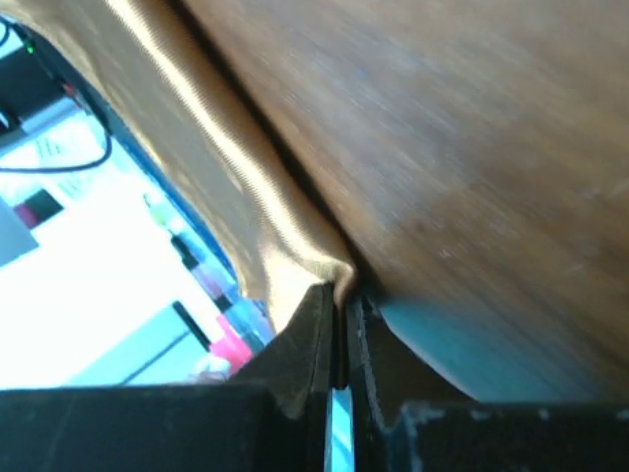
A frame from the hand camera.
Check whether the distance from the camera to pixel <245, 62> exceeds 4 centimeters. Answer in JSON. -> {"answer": true}
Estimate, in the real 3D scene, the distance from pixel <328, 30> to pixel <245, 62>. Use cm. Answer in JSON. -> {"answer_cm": 4.0}
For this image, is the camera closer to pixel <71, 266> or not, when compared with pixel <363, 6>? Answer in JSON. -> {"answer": false}
